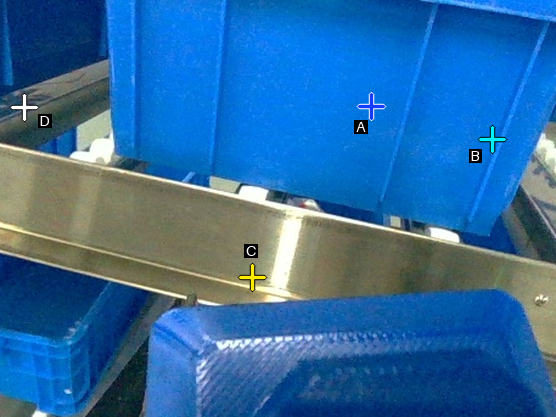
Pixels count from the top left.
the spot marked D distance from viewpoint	43 cm
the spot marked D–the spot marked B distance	38 cm
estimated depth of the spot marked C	35 cm
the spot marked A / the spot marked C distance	15 cm
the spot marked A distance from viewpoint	34 cm
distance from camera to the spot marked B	34 cm
